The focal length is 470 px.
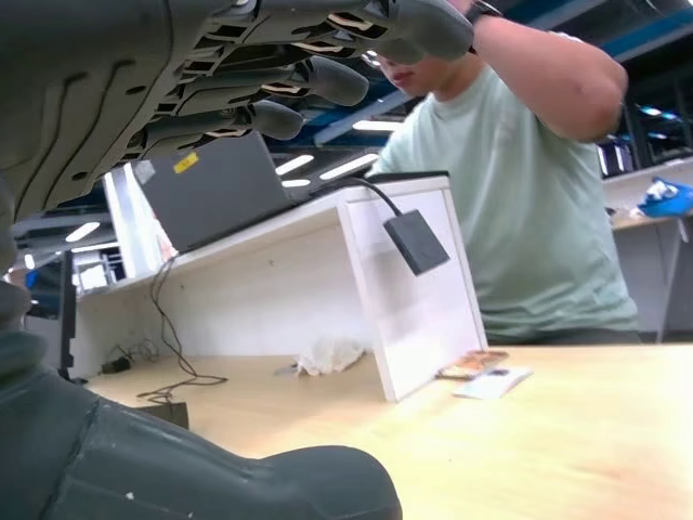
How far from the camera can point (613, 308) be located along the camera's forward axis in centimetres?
77.0

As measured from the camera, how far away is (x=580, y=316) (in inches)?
30.23

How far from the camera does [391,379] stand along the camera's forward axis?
1.738 ft

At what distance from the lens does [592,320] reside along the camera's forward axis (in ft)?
2.508

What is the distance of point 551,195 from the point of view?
77.1cm

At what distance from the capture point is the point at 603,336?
0.759 meters

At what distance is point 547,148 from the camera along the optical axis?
0.763 m
